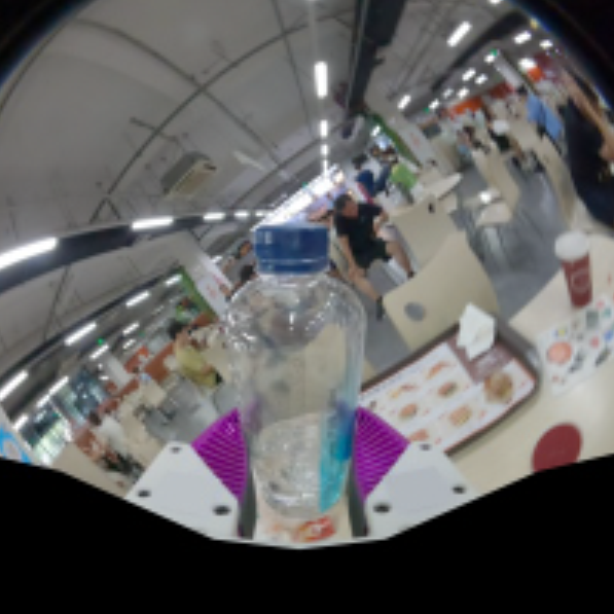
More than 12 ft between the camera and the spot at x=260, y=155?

Yes

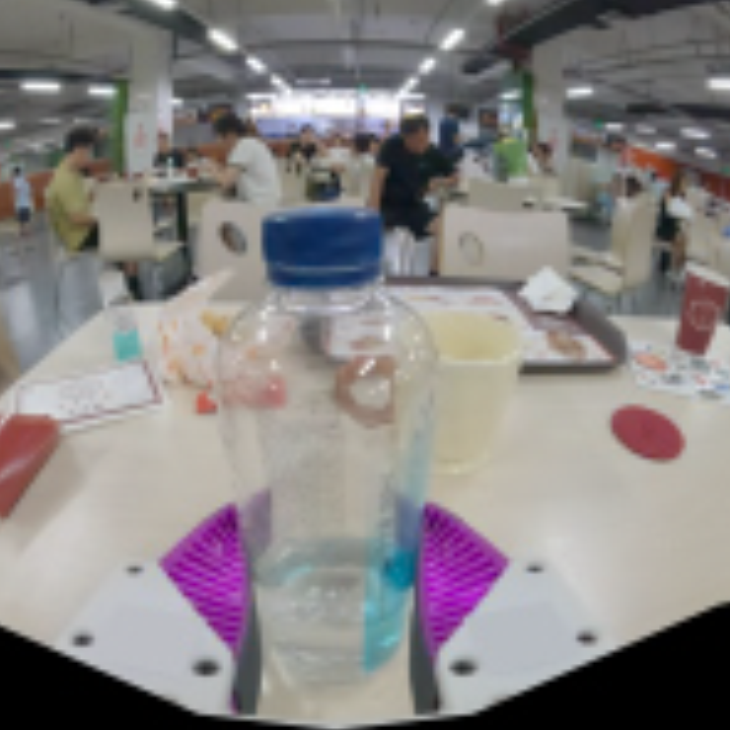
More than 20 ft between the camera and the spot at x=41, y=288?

No

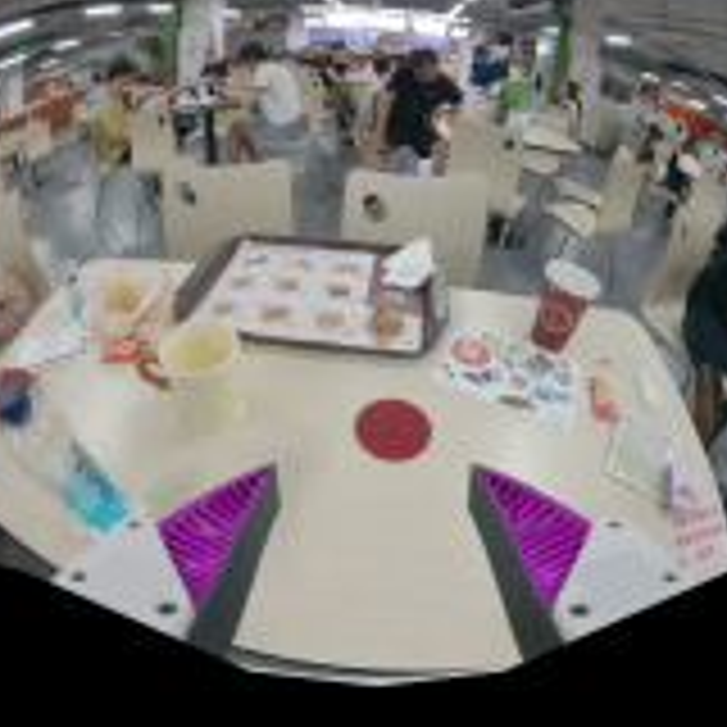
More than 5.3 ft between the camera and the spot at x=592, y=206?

Yes

